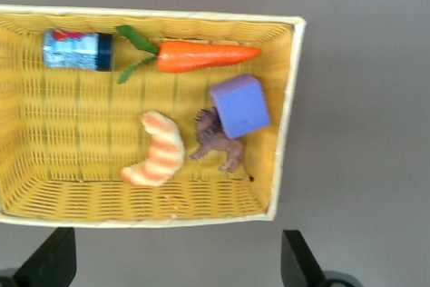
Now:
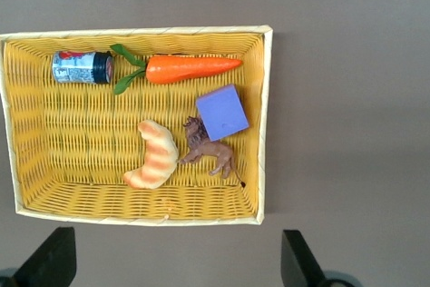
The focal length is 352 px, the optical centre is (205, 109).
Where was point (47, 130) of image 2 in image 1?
[27, 121]
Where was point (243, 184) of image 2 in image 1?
[251, 178]
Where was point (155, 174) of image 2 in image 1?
[161, 172]
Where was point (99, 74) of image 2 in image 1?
[102, 60]
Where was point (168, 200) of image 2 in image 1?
[172, 197]
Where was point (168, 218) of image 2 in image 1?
[175, 218]
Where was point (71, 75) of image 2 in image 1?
[67, 61]
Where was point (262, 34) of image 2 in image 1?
[292, 25]
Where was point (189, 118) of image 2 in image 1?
[201, 111]
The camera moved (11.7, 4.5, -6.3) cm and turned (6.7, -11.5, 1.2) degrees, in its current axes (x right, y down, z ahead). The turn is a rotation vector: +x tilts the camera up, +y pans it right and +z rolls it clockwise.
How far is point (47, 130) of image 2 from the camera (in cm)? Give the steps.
In image 1: (27, 121)
Lens distortion: small
Corrected for the turn = (27, 121) rotated by (-6.7, 11.5, -1.2) degrees = (108, 163)
Shift in x = 108 - 47 = 61 px
Pixels from centre = 108 - 205 = -97 px
Depth = (focal length · move right - pixels from centre · move ahead) / shift = (352 · 11.7 - (-97) · (-6.3)) / 61 = (4118.4 - 611.1) / 61 = 3507.3 / 61 = 57.5 cm
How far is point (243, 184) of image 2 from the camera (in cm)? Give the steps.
In image 1: (251, 178)
Lens distortion: small
Corrected for the turn = (251, 178) rotated by (-6.7, 11.5, -1.2) degrees = (331, 225)
Shift in x = 331 - 243 = 88 px
Pixels from centre = 331 - 205 = 126 px
Depth = (focal length · move right - pixels from centre · move ahead) / shift = (352 · 11.7 - 126 · (-6.3)) / 88 = (4118.4 - (-793.8)) / 88 = 4912.2 / 88 = 55.8 cm
